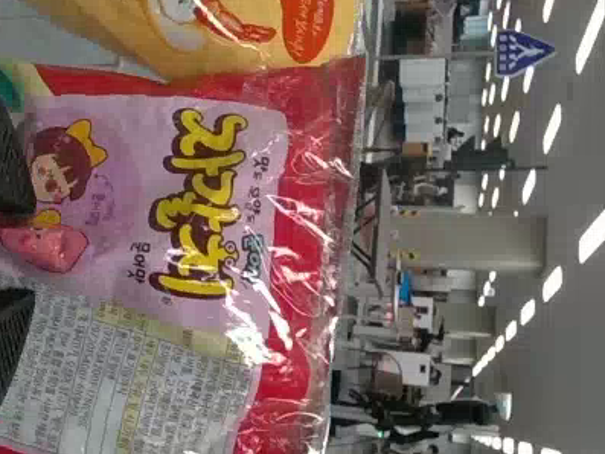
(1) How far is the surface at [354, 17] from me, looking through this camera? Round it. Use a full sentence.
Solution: From the lens, the surface at [354, 17] is about 27 cm away.
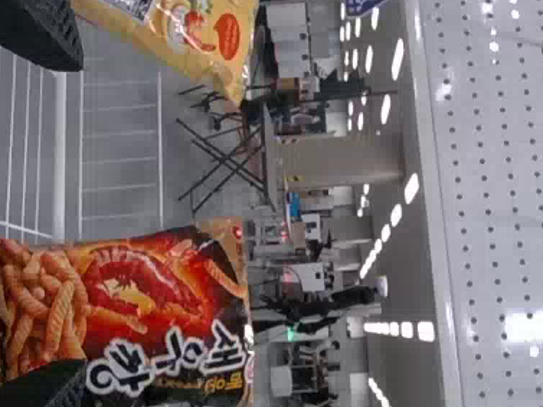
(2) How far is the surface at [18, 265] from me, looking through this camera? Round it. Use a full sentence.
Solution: From the lens, the surface at [18, 265] is about 43 cm away.
